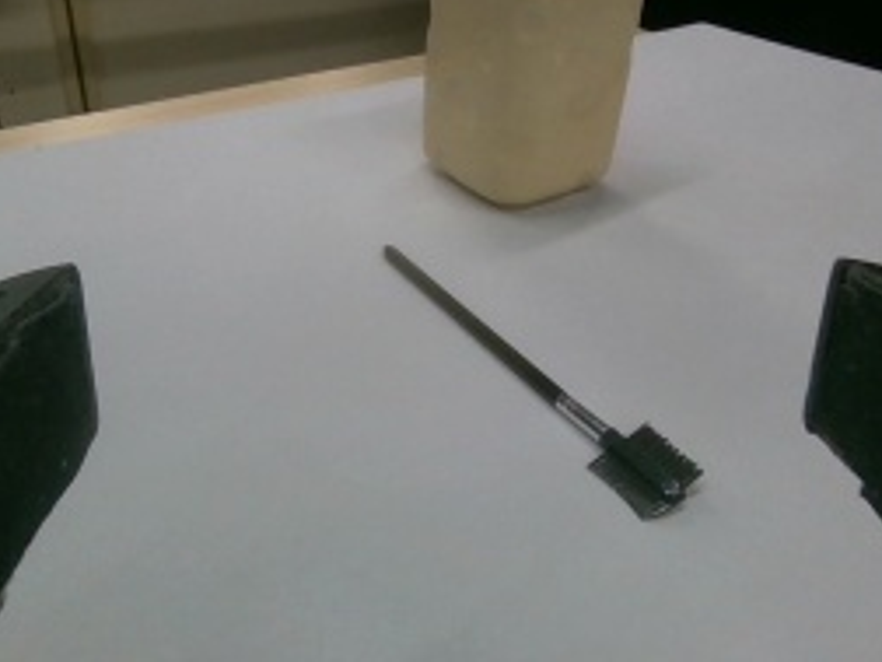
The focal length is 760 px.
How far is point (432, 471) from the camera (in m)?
0.232
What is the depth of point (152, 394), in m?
0.258
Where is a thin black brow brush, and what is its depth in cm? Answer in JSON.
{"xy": [544, 383], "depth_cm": 26.3}
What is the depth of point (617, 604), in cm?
19.4
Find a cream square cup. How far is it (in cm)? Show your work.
Position in the image: (530, 75)
Opposite edges: (424, 69), (626, 85)
Apparent size = sqrt((626 - 424)^2 + (85 - 69)^2) = 203 px
Actual size ≈ 9.9 cm
Distance from the camera = focal length * actual size / apparent size = 760 * 9.9 / 203 = 37.1 cm
